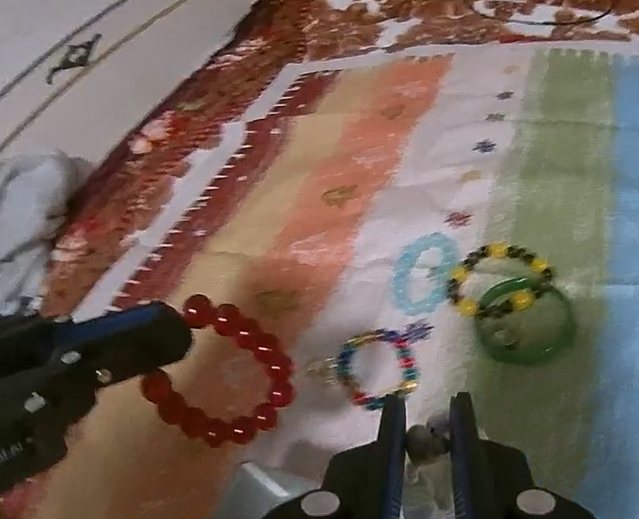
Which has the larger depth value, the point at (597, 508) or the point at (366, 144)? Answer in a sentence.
The point at (366, 144) sits farther back.
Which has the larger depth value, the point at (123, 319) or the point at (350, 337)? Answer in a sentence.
The point at (350, 337) sits farther back.
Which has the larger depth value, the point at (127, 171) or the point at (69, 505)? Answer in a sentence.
The point at (127, 171) sits farther back.
